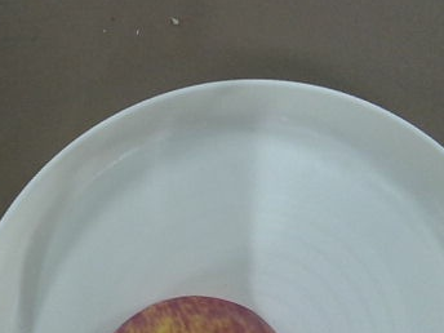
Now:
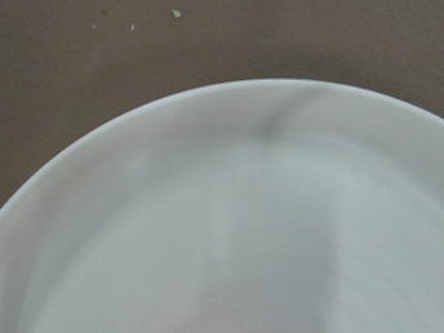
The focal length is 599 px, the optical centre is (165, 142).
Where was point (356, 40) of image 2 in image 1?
[328, 47]
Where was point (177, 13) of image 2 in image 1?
[175, 21]
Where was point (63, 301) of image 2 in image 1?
[76, 263]
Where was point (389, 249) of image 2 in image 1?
[350, 223]
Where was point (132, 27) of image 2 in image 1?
[137, 32]
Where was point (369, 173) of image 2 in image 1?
[335, 159]
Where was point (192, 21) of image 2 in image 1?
[189, 28]
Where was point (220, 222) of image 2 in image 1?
[209, 199]
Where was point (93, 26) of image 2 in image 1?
[104, 31]
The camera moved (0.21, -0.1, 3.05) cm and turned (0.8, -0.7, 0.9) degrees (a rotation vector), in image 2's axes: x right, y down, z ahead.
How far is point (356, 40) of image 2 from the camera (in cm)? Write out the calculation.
Match in image 1: (328, 47)
Lens distortion: small
With the camera's turn undone = (328, 47) rotated by (-0.8, 0.7, -0.9) degrees = (334, 53)
Disparity in x = 334 - 356 = -22 px
Pixels from centre = 334 - 165 = 169 px
Depth = (focal length * move right - pixels from centre * move ahead) / disparity = (599 * 0.21 - 169 * 3.05) / (-22) = (125.79 - 515.45) / (-22) = -389.66 / (-22) = 17.7 cm
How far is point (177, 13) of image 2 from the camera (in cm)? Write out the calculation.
Match in image 1: (175, 21)
Lens distortion: small
With the camera's turn undone = (175, 21) rotated by (-0.8, 0.7, -0.9) degrees = (180, 29)
Disparity in y = 29 - 13 = 16 px
Pixels from centre = 29 - 142 = -113 px
Depth = (focal length * move down - pixels from centre * move ahead) / disparity = (599 * (-0.1) - (-113) * 3.05) / 16 = (-59.9 - (-344.65)) / 16 = 284.75 / 16 = 17.8 cm
